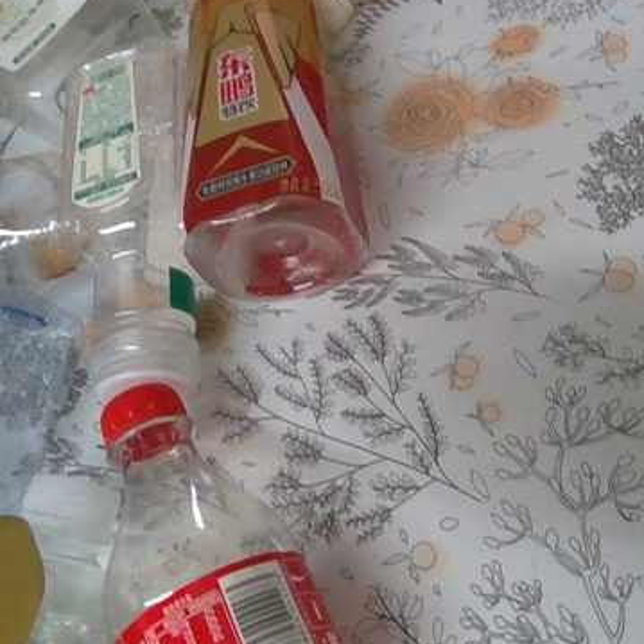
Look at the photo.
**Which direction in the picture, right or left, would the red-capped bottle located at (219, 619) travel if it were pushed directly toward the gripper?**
Right

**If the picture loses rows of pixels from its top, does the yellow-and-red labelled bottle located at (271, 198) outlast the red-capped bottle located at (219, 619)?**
No

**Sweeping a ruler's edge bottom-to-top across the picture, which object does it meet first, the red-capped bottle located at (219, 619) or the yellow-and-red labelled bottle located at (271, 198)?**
The red-capped bottle

